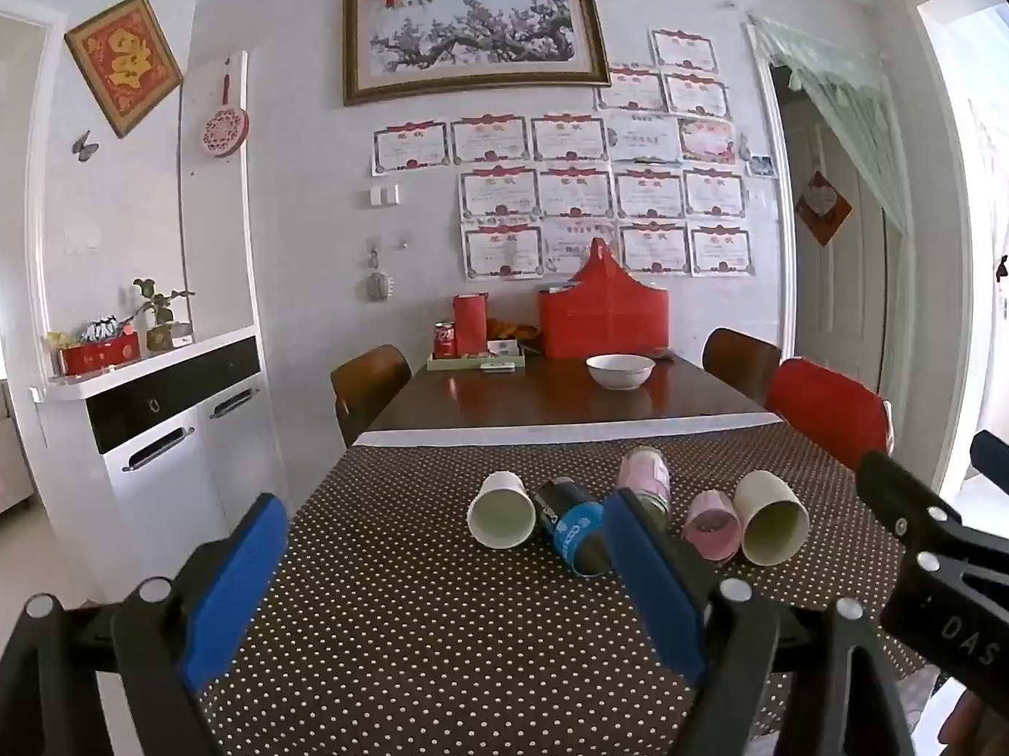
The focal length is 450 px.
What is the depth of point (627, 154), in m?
1.245
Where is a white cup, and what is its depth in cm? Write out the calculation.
Pixel: (501, 515)
Opposite edges: (468, 527), (529, 497)
Size in pixels = √((529 - 468)² + (527 - 497)²) = 68 px
Physical size ≈ 6.9 cm
Depth = focal length × physical size / size in pixels = 450 × 6.9 / 68 = 45.7 cm
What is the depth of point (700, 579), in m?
0.072
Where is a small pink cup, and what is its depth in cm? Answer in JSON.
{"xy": [713, 525], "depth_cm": 35.5}
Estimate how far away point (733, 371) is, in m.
1.028
